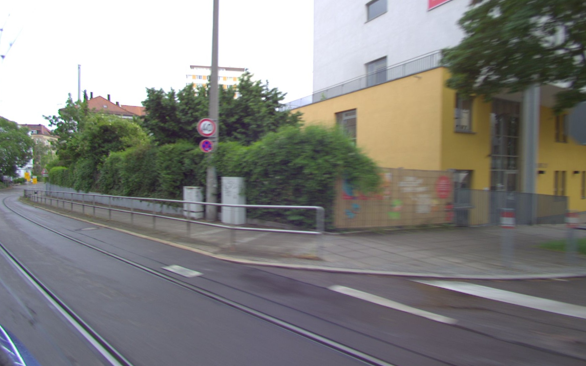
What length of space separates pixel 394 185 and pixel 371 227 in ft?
4.32

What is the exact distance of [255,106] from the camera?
481 inches

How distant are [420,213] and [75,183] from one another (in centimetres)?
2605

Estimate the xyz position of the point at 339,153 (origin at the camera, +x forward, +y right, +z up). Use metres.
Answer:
(8.29, 1.13, 0.69)

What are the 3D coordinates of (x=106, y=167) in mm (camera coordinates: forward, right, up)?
(19347, -10949, 879)

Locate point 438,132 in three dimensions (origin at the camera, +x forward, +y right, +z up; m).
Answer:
(14.30, 6.05, 2.06)

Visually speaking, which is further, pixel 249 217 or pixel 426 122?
pixel 426 122

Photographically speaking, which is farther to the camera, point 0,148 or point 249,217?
point 0,148

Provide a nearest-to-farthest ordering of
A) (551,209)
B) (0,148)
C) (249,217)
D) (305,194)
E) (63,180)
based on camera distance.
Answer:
(305,194) → (249,217) → (551,209) → (63,180) → (0,148)

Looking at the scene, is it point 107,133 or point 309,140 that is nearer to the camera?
point 309,140

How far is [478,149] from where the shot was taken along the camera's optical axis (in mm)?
15591

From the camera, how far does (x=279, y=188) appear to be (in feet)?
30.8

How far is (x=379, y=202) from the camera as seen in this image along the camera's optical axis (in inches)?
361

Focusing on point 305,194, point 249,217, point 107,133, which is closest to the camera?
point 305,194

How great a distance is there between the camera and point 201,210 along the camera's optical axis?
38.6 ft

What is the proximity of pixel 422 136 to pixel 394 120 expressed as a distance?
181cm

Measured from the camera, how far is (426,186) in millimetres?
10155

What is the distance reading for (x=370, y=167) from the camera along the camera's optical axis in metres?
8.58

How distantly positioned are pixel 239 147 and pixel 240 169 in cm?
103

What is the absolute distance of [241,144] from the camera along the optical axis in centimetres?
1147

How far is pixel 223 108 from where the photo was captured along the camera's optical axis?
13089 millimetres

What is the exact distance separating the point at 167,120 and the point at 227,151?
15.3ft

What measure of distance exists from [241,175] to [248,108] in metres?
2.85
